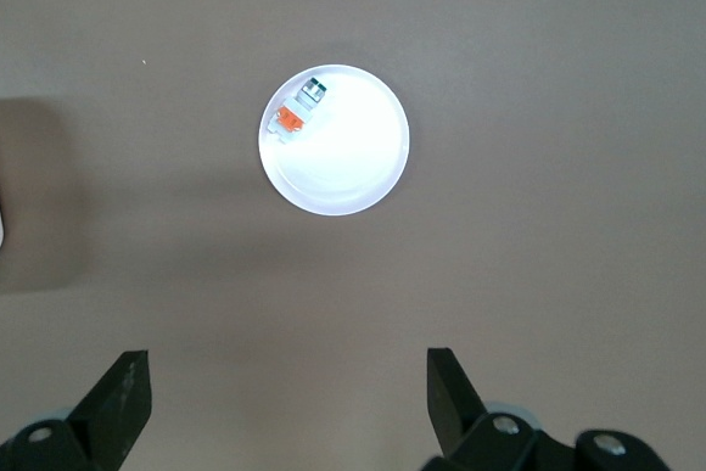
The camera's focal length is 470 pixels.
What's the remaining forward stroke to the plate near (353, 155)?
0.438 m
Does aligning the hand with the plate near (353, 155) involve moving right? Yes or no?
yes
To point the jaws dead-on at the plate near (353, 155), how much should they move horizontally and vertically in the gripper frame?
0.058 m right / 0.049 m up
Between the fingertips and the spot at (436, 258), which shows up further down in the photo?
the fingertips
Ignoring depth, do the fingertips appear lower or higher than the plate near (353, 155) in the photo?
lower
